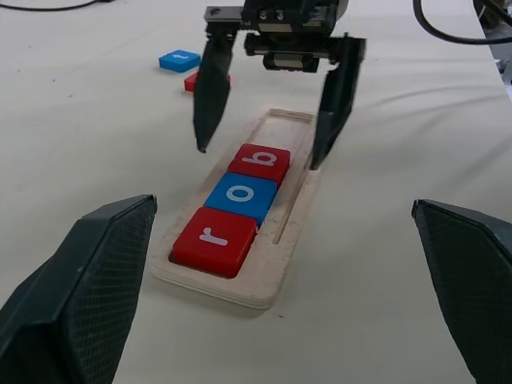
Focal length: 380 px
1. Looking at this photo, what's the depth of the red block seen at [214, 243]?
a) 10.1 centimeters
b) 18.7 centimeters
b)
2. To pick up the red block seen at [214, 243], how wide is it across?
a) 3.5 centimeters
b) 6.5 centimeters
a)
